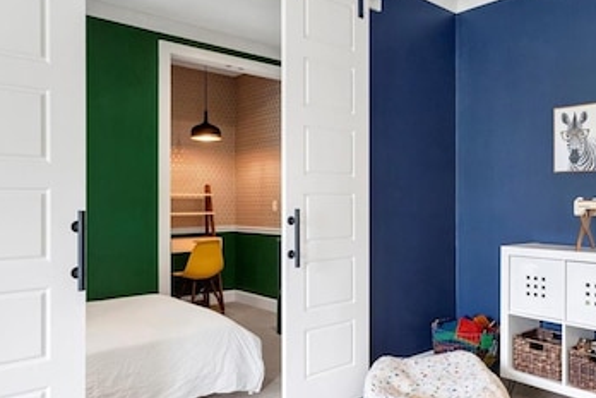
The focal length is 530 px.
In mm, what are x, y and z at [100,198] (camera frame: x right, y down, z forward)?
(-1494, -11, 4313)

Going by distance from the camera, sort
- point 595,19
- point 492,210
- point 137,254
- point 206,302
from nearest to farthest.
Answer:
point 595,19 < point 492,210 < point 137,254 < point 206,302

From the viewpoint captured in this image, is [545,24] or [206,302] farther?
[206,302]

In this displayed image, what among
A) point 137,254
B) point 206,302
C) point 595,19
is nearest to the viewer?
point 595,19

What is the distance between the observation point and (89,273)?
4.28 meters

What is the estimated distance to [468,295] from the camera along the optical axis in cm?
386

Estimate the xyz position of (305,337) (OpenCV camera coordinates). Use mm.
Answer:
(56, 766, 2996)

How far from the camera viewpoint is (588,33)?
3.16 m

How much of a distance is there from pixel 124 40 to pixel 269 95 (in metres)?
2.40

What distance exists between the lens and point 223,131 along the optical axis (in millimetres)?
6997

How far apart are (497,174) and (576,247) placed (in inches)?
32.3

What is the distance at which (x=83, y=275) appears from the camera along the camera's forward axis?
2.20 m

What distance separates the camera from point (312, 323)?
304 centimetres

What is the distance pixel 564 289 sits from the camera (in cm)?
284

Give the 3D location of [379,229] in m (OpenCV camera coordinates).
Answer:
(0.54, 0.19, 3.43)

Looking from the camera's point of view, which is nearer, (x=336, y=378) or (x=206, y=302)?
(x=336, y=378)

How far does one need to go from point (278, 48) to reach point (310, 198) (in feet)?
8.82

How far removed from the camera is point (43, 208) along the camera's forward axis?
2146 millimetres

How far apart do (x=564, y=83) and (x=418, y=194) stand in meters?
1.21

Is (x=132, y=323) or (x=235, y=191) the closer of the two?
(x=132, y=323)

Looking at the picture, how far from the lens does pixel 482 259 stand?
377 cm

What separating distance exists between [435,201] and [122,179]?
247 centimetres

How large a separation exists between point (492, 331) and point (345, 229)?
1.29 m
